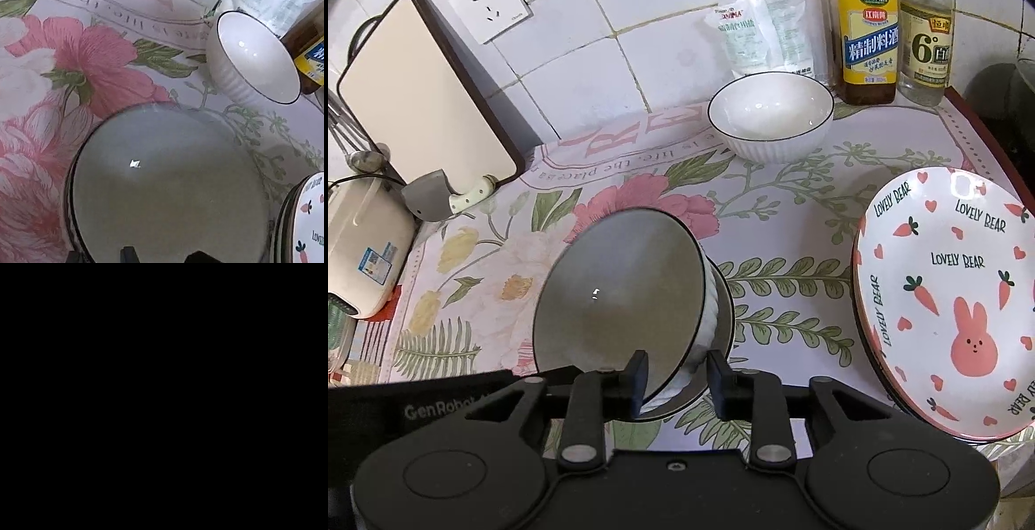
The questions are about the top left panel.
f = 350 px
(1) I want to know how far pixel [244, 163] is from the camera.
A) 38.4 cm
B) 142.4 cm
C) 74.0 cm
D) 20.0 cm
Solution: D)
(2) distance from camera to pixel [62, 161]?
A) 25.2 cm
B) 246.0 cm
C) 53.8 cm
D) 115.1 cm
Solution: A)
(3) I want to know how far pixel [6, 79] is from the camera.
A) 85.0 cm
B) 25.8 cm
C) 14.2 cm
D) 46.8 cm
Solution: B)
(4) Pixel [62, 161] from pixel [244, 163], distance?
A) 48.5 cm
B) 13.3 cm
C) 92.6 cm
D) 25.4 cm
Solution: B)
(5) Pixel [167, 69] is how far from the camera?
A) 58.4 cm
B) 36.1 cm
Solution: B)
